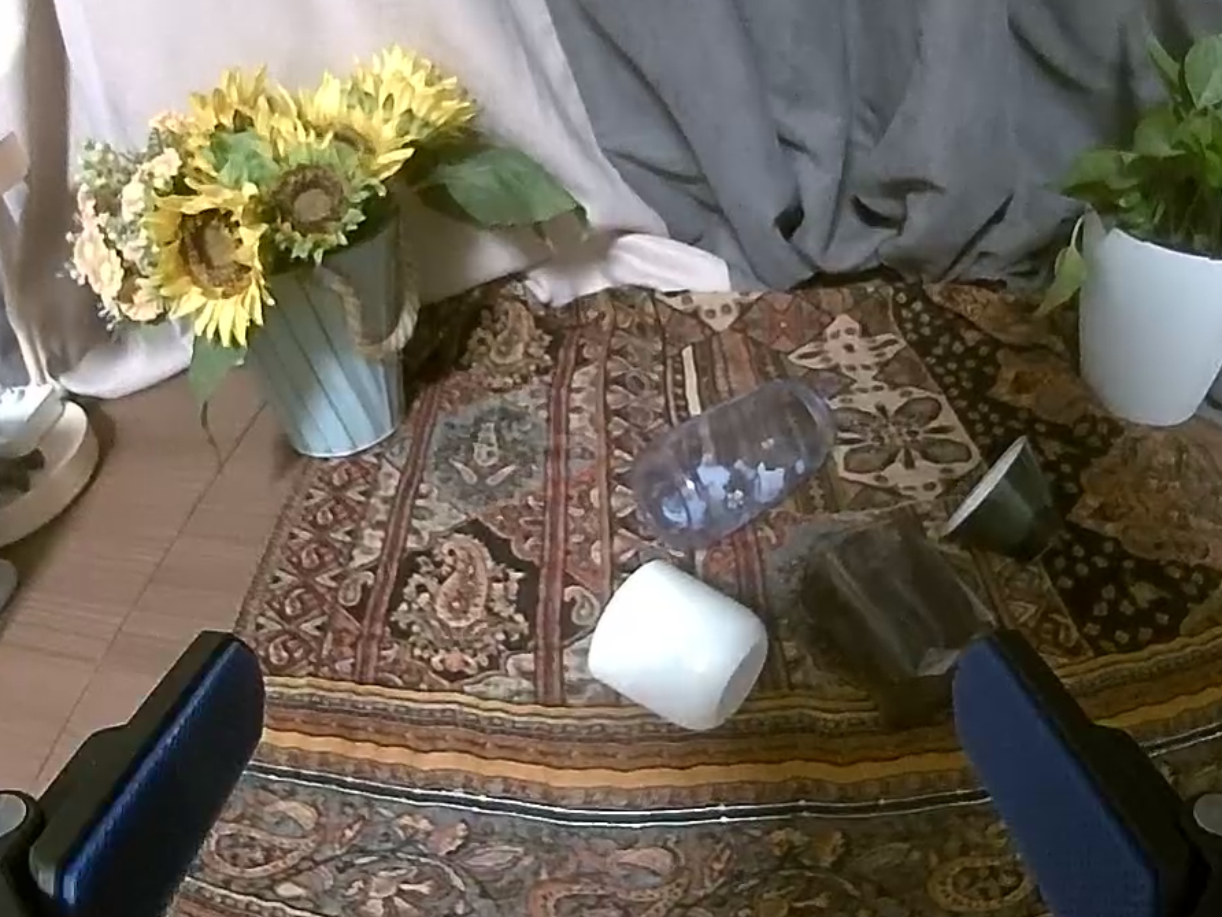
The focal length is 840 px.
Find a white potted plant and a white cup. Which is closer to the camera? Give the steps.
White potted plant: pixel (1162, 262), depth ≈ 44.9 cm
White cup: pixel (674, 644), depth ≈ 36.5 cm
Comparison: 36.5 < 44.9
Closer: white cup
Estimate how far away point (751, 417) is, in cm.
49.3
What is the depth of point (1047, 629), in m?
0.404
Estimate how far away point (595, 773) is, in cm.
37.0
